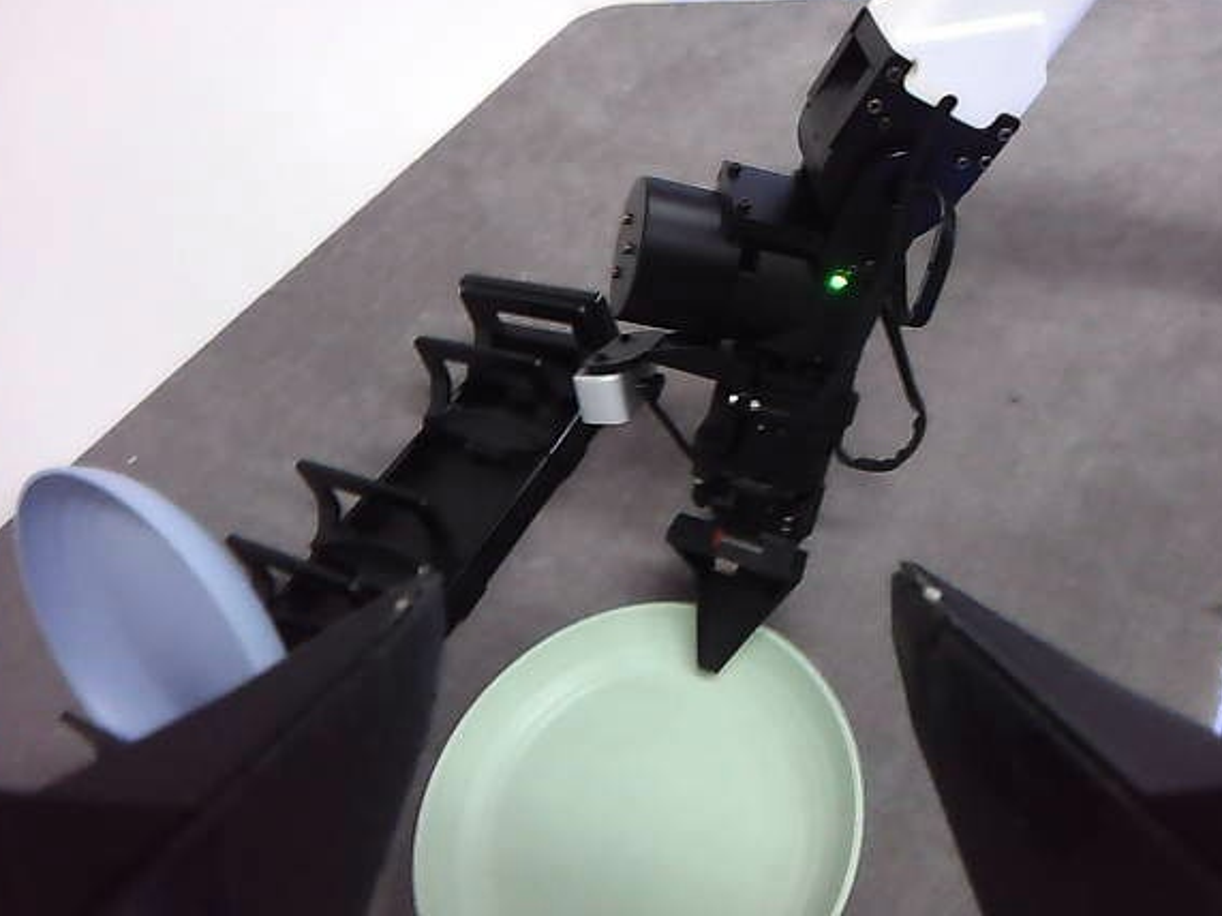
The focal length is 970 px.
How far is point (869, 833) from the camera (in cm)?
41.2
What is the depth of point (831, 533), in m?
0.524
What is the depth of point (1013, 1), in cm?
34.2
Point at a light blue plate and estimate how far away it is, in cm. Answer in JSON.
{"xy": [129, 606], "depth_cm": 49.7}
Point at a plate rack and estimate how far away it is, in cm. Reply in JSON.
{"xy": [493, 446], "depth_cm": 62.5}
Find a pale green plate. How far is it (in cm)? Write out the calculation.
Position in the image: (613, 790)
Opposite edges: (437, 758), (859, 758)
Size in pixels = 859 − 437 = 422 px
Actual size ≈ 19.6 cm
Depth = focal length × actual size ÷ size in pixels = 970 × 19.6 ÷ 422 = 45.1 cm
